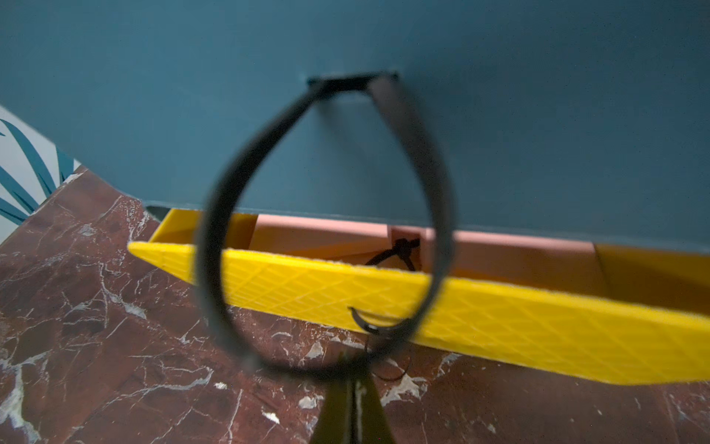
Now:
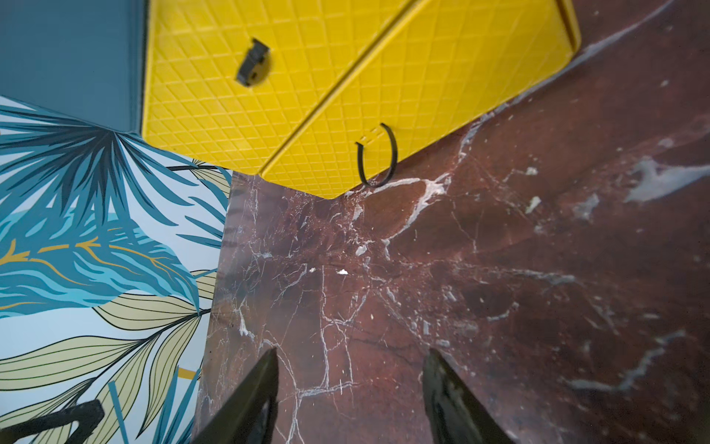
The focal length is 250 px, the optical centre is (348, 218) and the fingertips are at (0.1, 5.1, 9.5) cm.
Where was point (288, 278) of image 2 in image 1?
[169, 373]
